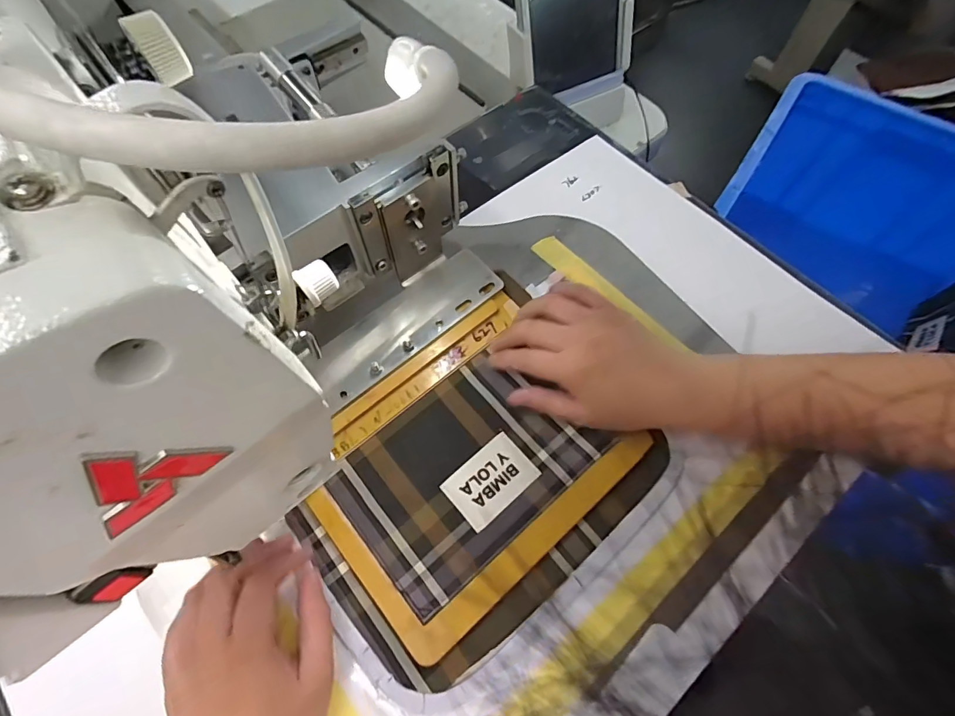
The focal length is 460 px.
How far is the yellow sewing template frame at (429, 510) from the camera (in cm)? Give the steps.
Edge pixels: (647, 433), (417, 663)
Physical size ≈ 23.2 cm
Apparent size = √((647 − 417)² + (663 − 433)²) = 325 px
Distance from the camera = focal length × physical size ÷ apparent size = 460 × 23.2 ÷ 325 = 32.8 cm
